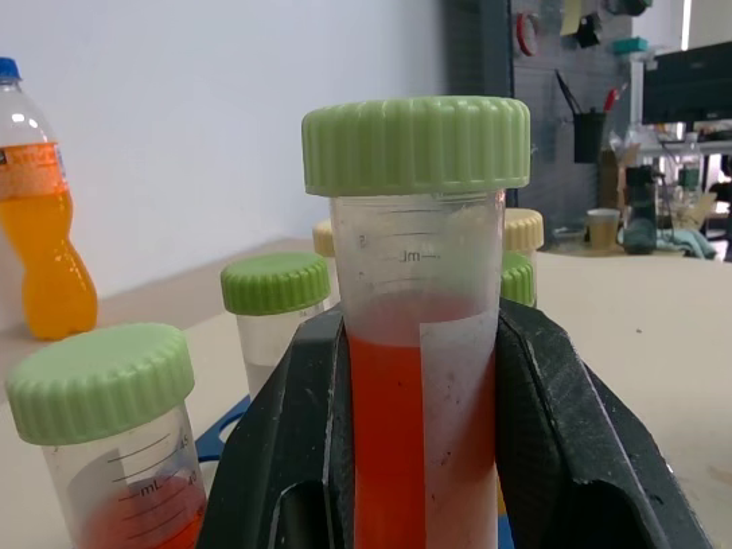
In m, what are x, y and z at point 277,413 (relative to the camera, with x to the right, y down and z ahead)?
(-0.011, 0.018, 0.067)

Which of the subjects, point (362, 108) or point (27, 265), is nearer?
point (362, 108)

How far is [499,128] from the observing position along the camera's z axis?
0.069 meters

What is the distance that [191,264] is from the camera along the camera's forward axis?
698mm

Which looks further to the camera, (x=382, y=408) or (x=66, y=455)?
(x=66, y=455)

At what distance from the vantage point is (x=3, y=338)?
501 millimetres

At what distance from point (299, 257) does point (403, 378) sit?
4.24 inches

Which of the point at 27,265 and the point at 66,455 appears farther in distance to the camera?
the point at 27,265

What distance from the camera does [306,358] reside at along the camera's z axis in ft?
0.253

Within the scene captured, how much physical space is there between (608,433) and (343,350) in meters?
0.039

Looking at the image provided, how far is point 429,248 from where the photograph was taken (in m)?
0.073

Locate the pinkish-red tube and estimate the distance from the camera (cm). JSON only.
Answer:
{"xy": [413, 392], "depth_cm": 7.6}

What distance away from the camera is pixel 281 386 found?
0.073 m

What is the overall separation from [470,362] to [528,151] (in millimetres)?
31

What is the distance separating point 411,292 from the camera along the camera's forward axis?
74 millimetres

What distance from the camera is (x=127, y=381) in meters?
0.103

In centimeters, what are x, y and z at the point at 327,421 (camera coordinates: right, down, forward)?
(-0.5, 1.8, 6.5)

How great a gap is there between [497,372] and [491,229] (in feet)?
0.073
